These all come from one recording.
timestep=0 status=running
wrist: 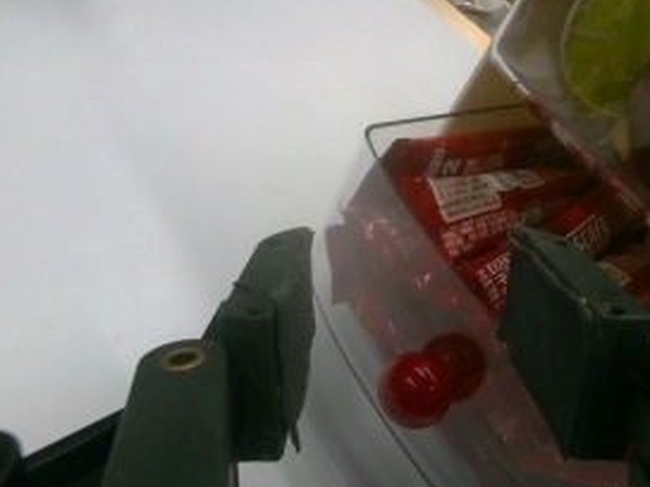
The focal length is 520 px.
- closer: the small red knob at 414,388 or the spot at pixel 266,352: the spot at pixel 266,352
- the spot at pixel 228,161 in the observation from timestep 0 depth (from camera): 24 cm
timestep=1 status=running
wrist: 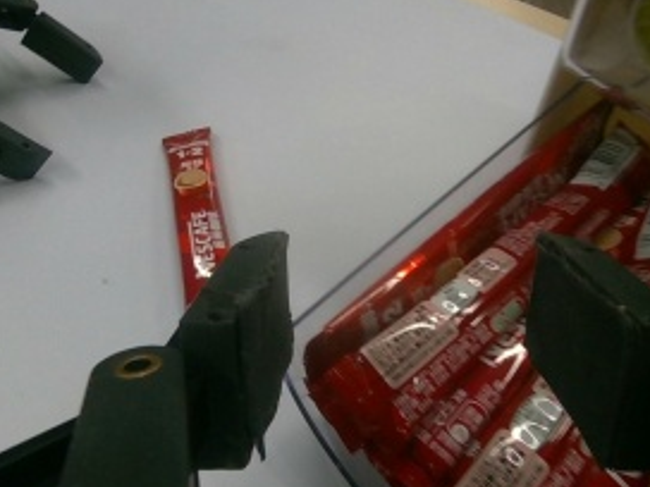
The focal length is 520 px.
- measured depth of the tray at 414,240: 15 cm
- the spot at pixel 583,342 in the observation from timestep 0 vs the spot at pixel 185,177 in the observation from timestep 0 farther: the spot at pixel 185,177 in the observation from timestep 0
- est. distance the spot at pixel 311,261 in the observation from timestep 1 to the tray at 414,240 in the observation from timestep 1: 9 cm
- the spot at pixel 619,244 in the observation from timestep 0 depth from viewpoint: 16 cm
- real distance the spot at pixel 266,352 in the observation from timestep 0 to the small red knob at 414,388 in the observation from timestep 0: 5 cm
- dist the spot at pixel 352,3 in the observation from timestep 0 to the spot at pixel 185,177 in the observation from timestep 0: 24 cm
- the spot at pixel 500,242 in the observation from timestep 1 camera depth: 16 cm
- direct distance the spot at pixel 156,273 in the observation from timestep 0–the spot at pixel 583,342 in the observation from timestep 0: 15 cm
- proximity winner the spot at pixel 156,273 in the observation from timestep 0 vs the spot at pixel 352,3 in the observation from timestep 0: the spot at pixel 156,273 in the observation from timestep 0
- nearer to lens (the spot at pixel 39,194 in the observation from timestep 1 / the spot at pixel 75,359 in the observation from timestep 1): the spot at pixel 75,359 in the observation from timestep 1
